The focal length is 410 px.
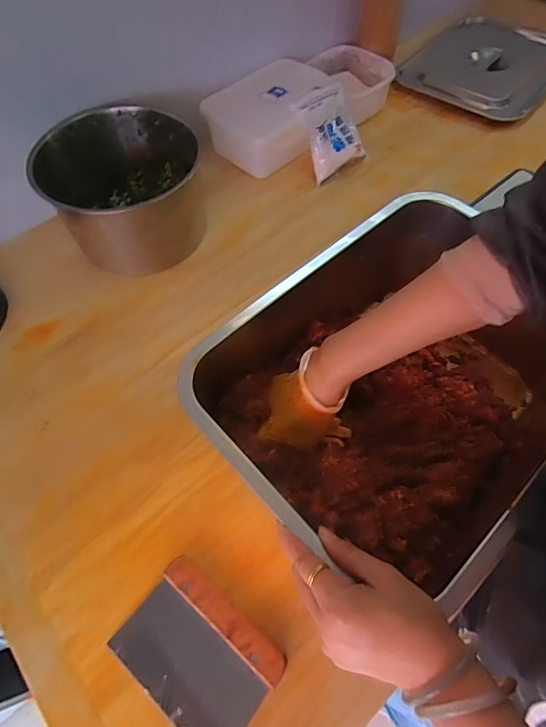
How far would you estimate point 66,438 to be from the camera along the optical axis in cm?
52.0

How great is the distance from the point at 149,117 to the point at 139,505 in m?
0.591

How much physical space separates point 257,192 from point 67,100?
1.487 ft

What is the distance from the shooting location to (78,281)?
625 mm

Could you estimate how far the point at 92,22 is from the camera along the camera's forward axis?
71.9 cm

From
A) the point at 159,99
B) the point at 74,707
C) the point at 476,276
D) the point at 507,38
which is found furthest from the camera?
the point at 507,38

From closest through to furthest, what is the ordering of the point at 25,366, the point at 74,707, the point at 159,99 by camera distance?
1. the point at 74,707
2. the point at 25,366
3. the point at 159,99

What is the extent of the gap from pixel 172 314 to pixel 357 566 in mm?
441

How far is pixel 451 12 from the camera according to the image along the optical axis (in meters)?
1.194

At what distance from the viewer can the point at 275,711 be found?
1.259 feet

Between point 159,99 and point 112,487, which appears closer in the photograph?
point 112,487

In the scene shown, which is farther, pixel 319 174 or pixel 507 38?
pixel 507 38

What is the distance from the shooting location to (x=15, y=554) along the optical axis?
1.485ft

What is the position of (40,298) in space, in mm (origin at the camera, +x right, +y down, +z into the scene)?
(-352, -98, 617)

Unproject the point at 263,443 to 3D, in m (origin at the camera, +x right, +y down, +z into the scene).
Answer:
(-0.010, 0.086, 0.440)

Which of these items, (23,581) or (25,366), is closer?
(23,581)

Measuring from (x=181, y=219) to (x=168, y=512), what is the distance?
16.46 inches

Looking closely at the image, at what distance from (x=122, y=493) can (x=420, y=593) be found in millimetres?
347

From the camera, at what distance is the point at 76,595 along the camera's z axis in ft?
1.394

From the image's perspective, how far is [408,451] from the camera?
0.418 m

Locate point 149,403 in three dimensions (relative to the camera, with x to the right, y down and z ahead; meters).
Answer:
(-0.163, 0.053, 0.537)

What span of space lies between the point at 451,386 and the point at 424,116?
2.377 ft

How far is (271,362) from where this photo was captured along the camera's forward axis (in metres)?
0.495
